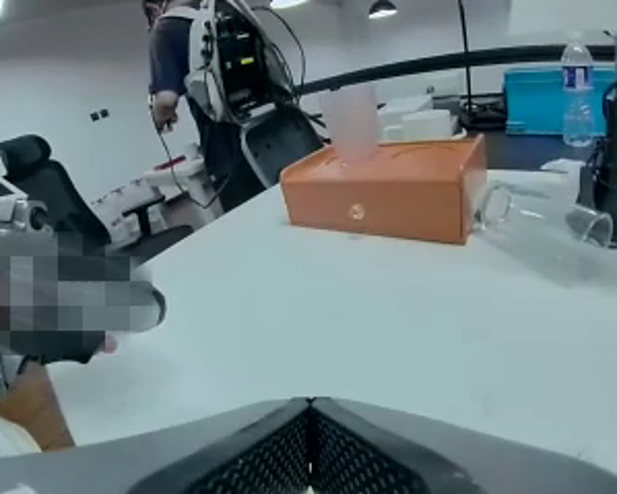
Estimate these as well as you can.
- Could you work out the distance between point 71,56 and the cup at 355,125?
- 3.997 metres
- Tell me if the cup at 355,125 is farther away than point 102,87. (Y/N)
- N
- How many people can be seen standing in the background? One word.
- One
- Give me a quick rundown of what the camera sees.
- A white tabletop with an orange-brown box on it, a translucent cup standing at the box and a clear cup lying on its side to the right. Dark gripper jaws show at the bottom edge, and another gripper-like device, partly pixelated, is at the left. Behind the table there's a black office chair and a person wearing a backpack-like rig with cables.
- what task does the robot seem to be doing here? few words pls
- Probably handling cups on the table
